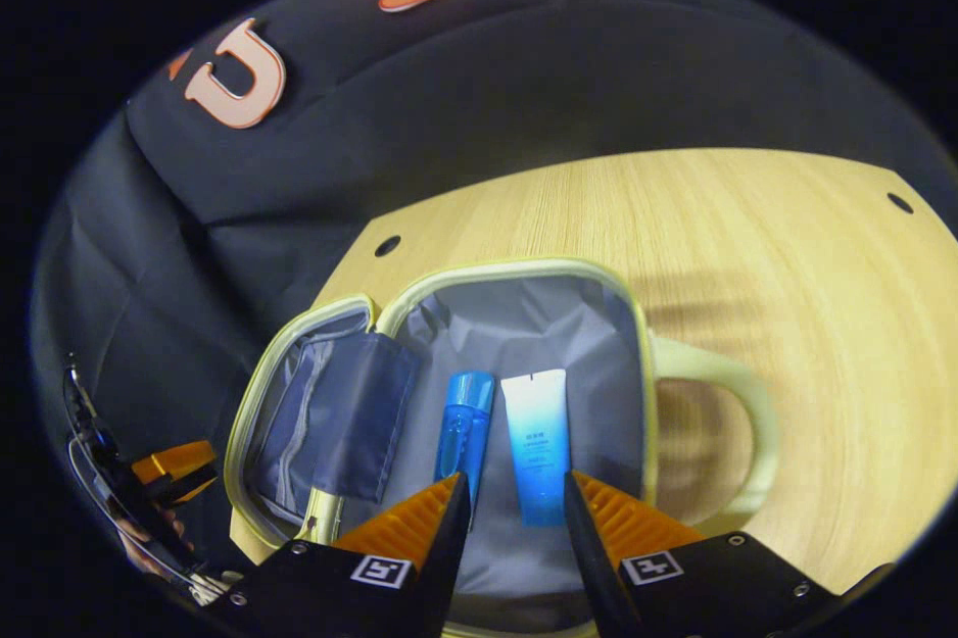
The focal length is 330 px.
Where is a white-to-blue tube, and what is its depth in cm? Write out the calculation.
Location: (536, 442)
Endpoints: (510, 449), (569, 446)
Span in pixels = sqrt((569 - 510)**2 + (449 - 446)**2) = 59 px
Actual span ~ 3.8 cm
Distance = focal length * actual span / span in pixels = 330 * 3.8 / 59 = 21.3 cm
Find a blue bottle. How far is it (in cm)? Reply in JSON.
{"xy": [463, 437], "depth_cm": 21.7}
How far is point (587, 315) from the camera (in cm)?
23.8
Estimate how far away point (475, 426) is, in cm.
22.2
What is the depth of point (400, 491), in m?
0.215
